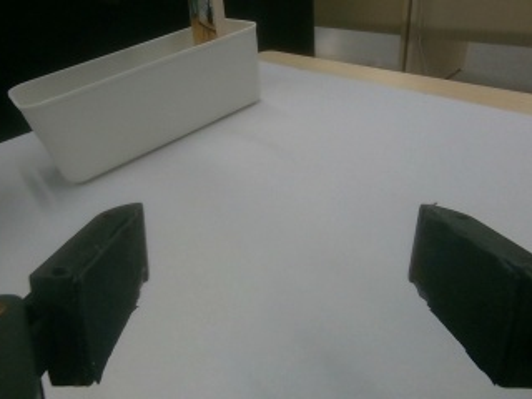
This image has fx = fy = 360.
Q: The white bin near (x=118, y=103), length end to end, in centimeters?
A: Roughly 25.4 cm.
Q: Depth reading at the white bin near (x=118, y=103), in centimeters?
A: I'd say 36.5 cm.
